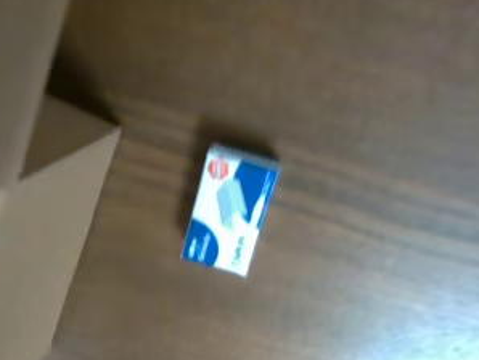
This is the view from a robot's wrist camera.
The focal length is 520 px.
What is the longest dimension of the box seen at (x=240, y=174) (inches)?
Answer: 2 inches
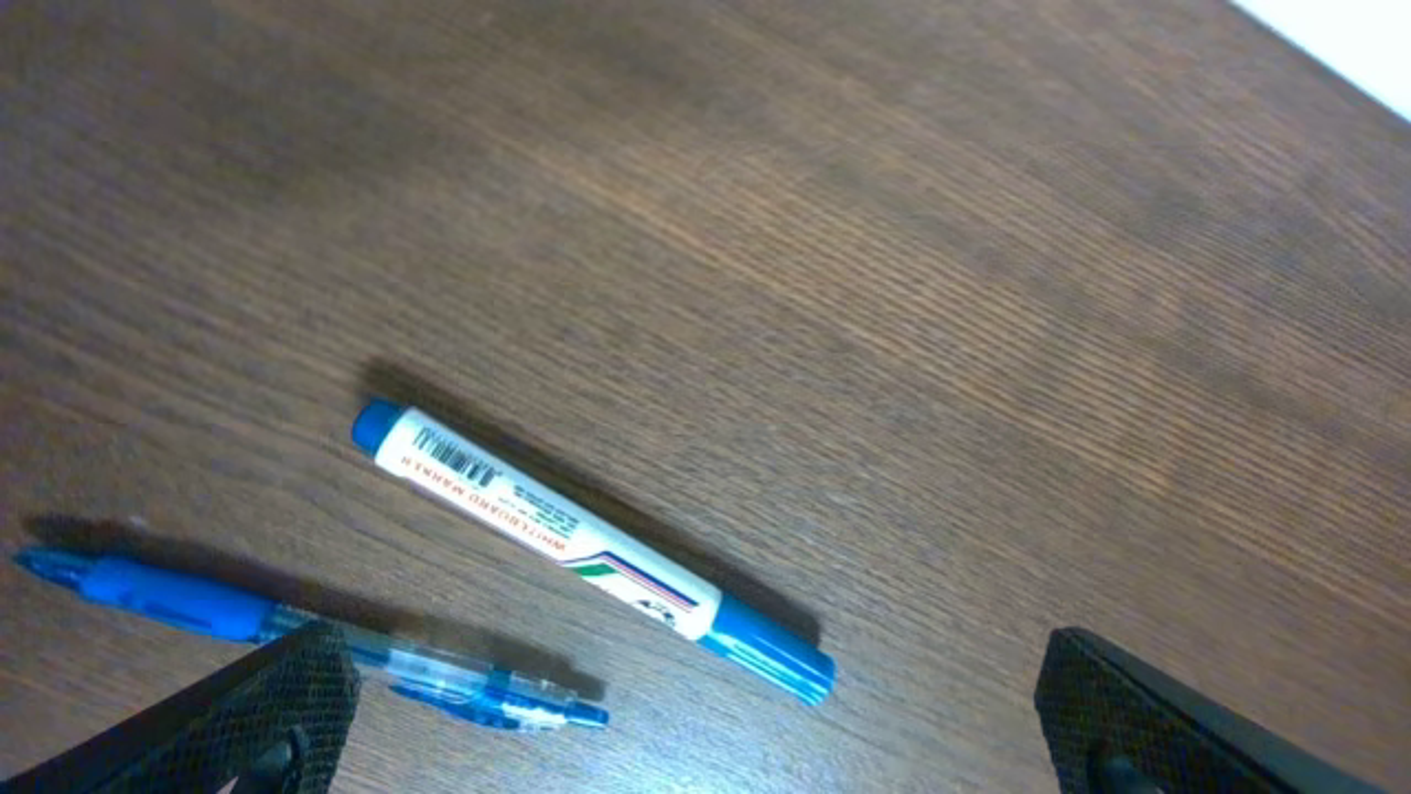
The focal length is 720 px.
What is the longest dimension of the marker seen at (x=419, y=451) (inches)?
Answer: 6 inches
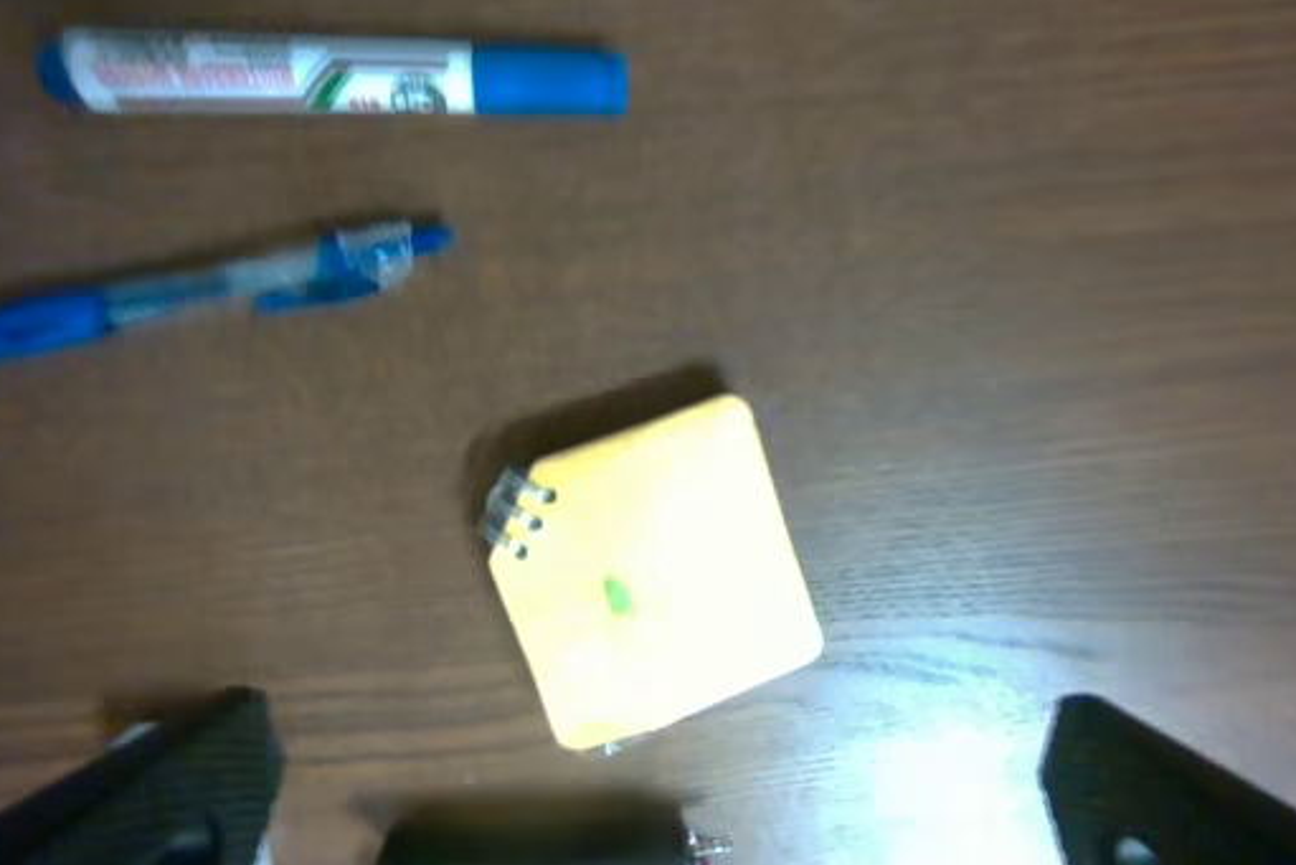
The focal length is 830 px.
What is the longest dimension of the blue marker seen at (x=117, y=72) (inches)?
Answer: 6 inches
